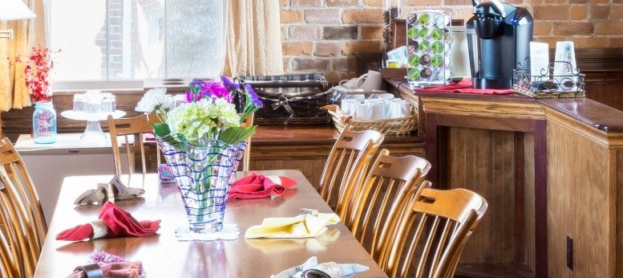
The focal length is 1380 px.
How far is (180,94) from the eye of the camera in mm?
6649

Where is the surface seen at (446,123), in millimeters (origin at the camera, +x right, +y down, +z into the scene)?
(567, -66, 5797)

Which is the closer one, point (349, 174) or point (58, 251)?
point (58, 251)

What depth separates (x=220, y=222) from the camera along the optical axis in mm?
3754

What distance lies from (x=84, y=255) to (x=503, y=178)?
103 inches

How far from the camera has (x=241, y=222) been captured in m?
3.91

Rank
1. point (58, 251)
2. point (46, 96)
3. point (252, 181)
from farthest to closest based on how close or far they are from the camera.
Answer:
1. point (46, 96)
2. point (252, 181)
3. point (58, 251)

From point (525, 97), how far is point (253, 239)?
6.92ft

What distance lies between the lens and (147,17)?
682 centimetres

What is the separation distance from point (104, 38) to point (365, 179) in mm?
2879

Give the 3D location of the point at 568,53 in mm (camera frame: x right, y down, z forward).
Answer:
(1026, -341, 5486)

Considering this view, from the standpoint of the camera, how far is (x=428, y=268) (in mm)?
5942

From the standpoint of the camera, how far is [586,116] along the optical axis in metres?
4.70

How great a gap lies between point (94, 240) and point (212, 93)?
0.50 metres

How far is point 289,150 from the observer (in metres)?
6.02

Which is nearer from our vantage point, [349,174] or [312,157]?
[349,174]

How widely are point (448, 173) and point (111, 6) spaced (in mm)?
1969

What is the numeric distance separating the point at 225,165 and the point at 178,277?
0.56 metres

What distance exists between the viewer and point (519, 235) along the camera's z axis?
567 centimetres

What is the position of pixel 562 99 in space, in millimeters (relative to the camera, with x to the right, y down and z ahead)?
(974, -154, 5330)

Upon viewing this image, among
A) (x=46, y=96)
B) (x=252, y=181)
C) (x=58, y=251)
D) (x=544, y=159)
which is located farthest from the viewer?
(x=46, y=96)

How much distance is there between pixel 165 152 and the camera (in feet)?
12.2

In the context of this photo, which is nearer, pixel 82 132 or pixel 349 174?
pixel 349 174
